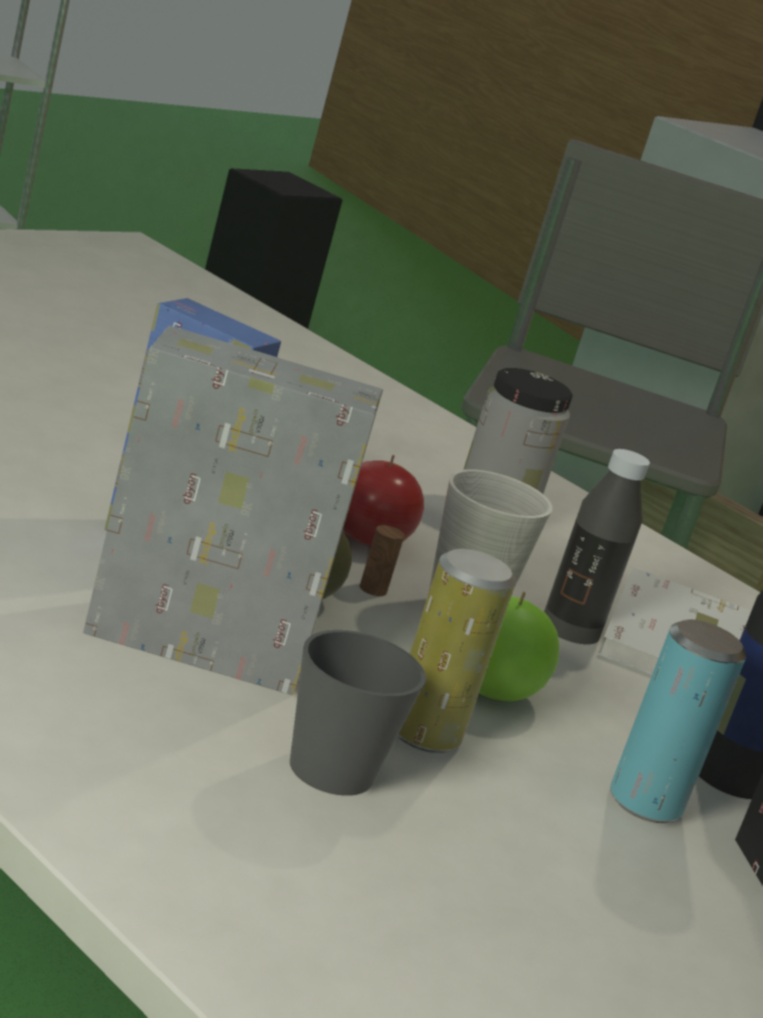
Question: What distance is point (75,697) from the camera at?
Answer: About 1.11 m.

Question: Checking: how far is the jar located at (521,426) from my camera right now?
Answer: About 1.52 m.

Question: How far is it from the jar located at (521,426) over to the can located at (677,720)?
Answer: About 0.45 m.

Question: Under 2 m from the camera, the cup located at (349,717)? Return a boolean.
Answer: True

Question: What's the length of the vector from the bottle located at (598,551) to the cup located at (349,717)?
Answer: About 0.38 m.

